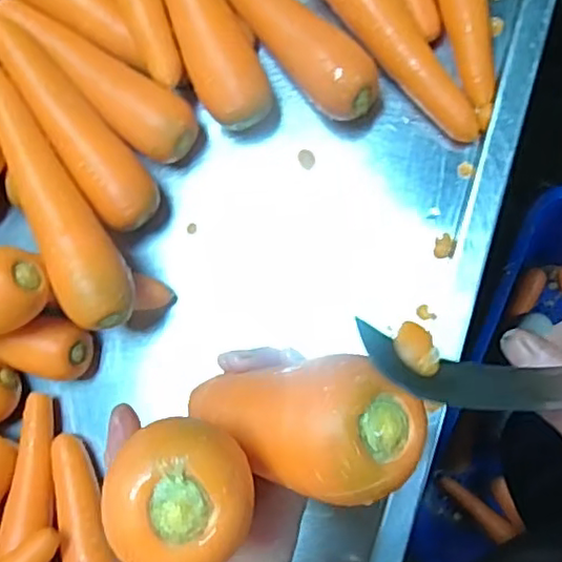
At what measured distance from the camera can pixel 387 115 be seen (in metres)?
0.529

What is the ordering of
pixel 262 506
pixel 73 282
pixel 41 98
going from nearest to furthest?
pixel 262 506, pixel 73 282, pixel 41 98

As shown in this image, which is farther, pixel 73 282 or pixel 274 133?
pixel 274 133

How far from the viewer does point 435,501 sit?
3.770ft

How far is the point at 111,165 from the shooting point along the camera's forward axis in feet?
1.702

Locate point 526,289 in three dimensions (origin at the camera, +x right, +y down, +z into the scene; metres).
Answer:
(0.453, 0.018, 1.185)

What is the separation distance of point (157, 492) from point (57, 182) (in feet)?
1.147

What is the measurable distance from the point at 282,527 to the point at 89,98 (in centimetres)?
38.5

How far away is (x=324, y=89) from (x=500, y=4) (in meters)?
0.162

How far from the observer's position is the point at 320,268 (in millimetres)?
526

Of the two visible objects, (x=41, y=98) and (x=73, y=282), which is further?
(x=41, y=98)

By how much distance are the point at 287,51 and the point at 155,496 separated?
394mm

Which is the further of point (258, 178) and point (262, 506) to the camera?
point (258, 178)

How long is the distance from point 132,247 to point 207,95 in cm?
13.2

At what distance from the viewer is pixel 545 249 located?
1.198m

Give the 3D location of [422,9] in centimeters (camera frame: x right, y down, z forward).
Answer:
(10.8, -20.1, 51.7)

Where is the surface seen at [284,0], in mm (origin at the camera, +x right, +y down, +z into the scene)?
(4, -209, 527)

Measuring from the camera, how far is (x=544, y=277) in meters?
1.180

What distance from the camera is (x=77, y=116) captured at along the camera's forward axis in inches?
20.81

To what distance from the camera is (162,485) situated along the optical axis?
0.662 feet

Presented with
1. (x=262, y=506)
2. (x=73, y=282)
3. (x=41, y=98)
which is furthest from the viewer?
(x=41, y=98)

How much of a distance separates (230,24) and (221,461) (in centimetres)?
40.0

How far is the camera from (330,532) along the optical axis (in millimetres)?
478
